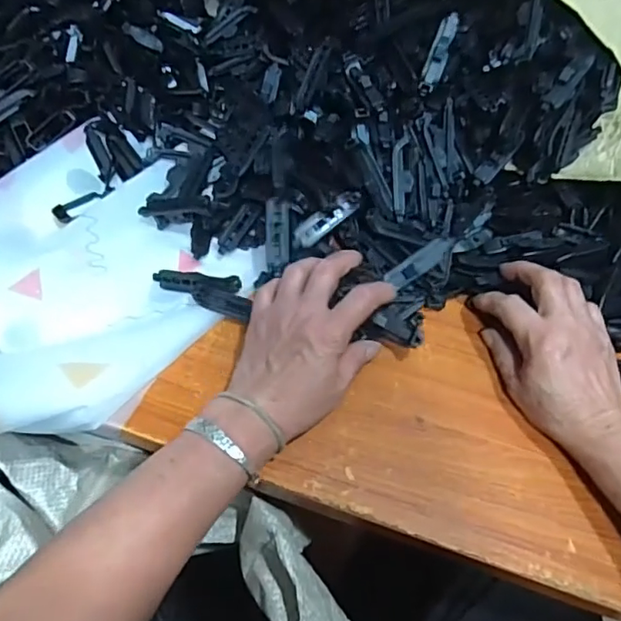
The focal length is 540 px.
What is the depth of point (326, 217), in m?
0.453
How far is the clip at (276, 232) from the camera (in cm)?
46.1
